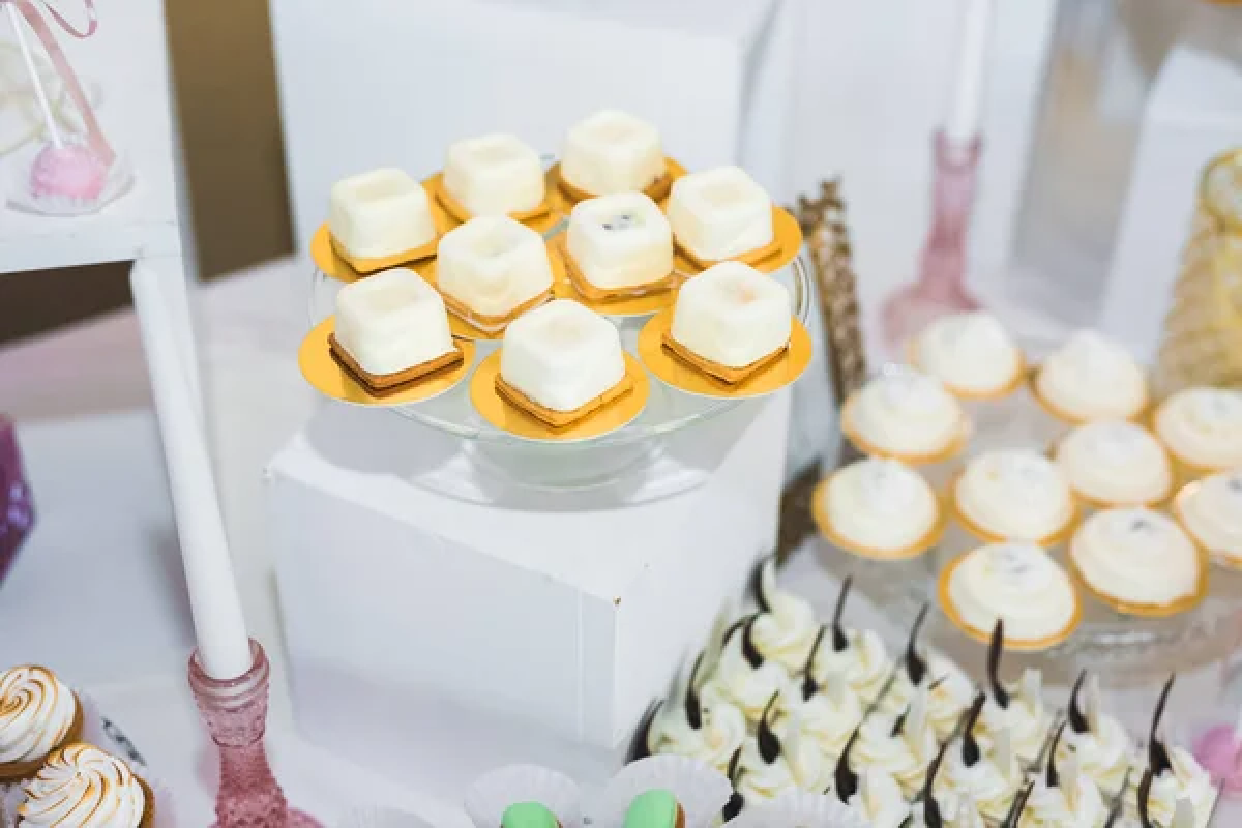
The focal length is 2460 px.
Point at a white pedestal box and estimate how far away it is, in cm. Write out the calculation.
Position in the image: (504, 588)
Opposite edges: (288, 630), (773, 539)
Apparent size = sqrt((773 - 288)^2 + (630 - 539)^2) = 493 px
True size ≈ 23.7 cm
Distance from the camera = focal length * true size / apparent size = 2460 * 23.7 / 493 = 118.3 cm
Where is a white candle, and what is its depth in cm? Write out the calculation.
Position in the image: (193, 491)
Opposite edges: (139, 263), (230, 677)
Apparent size = sqrt((230 - 139)^2 + (677 - 263)^2) = 424 px
True size ≈ 18.2 cm
Distance from the camera = focal length * true size / apparent size = 2460 * 18.2 / 424 = 105.6 cm
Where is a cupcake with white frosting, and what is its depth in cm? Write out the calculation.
Position in the image: (1011, 595)
Opposite edges: (940, 578), (1081, 613)
Apparent size = sqrt((1081 - 940)^2 + (613 - 578)^2) = 145 px
True size ≈ 7.5 cm
Distance from the camera = focal length * true size / apparent size = 2460 * 7.5 / 145 = 127.2 cm
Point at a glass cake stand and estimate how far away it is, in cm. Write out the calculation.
Position in the image: (572, 454)
Opposite edges: (398, 412), (758, 404)
Apparent size = sqrt((758 - 398)^2 + (412 - 404)^2) = 360 px
True size ≈ 17.6 cm
Distance from the camera = focal length * true size / apparent size = 2460 * 17.6 / 360 = 120.3 cm
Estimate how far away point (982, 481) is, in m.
1.353
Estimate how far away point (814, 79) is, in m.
1.763
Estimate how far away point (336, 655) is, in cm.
123.4
